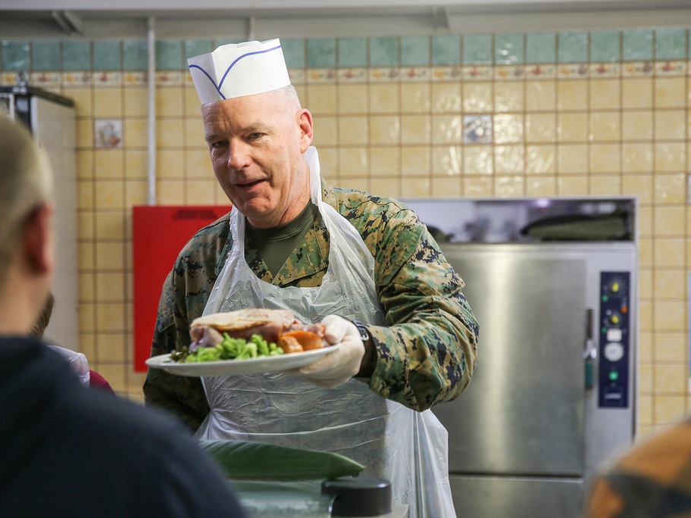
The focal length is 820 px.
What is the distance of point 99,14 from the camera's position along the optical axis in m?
3.91

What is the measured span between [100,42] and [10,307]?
3636 mm

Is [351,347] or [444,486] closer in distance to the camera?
[351,347]

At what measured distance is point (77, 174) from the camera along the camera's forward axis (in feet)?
13.3

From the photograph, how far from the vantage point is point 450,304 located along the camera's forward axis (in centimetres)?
169

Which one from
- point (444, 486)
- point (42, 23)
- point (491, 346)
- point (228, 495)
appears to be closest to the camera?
point (228, 495)

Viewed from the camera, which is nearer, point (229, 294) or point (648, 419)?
point (229, 294)

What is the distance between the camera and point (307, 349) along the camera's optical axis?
1.41 m

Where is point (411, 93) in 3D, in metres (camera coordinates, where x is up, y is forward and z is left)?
(0.79, 3.92, -0.31)

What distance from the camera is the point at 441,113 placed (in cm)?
392

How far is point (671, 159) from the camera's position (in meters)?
3.84

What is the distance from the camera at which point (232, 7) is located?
3.74 metres

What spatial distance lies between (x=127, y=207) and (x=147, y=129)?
1.30ft

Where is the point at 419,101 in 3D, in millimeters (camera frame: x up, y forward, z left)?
(750, 3920, -352)

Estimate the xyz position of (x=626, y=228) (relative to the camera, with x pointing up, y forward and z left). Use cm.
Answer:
(13, 358, -123)

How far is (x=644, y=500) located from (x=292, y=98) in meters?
1.48

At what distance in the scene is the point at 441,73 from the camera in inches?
154

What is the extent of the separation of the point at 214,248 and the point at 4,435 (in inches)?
51.3

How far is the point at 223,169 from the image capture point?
1.80 m

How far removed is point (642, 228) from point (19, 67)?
10.2 feet

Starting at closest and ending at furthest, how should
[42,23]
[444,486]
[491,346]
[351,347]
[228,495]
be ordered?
1. [228,495]
2. [351,347]
3. [444,486]
4. [491,346]
5. [42,23]

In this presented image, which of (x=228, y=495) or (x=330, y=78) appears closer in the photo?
(x=228, y=495)

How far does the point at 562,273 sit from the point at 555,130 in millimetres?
846
